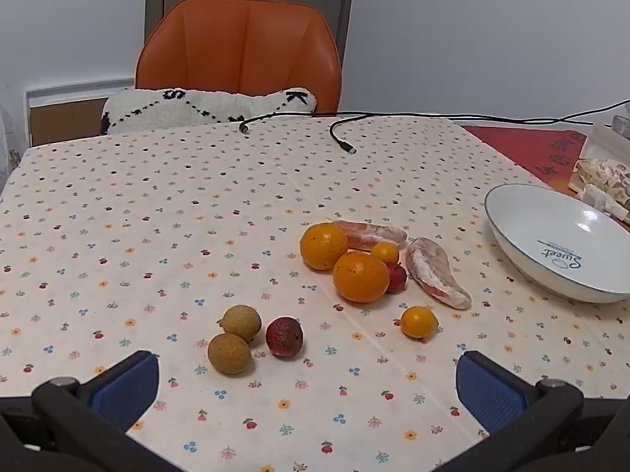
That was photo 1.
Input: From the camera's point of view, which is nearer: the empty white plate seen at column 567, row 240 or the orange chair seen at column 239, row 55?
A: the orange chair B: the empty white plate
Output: B
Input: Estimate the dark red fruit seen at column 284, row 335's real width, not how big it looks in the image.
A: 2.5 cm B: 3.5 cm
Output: A
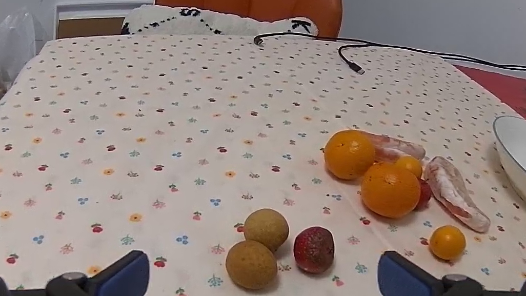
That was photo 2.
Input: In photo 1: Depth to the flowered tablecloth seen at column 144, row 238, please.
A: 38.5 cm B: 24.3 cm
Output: A
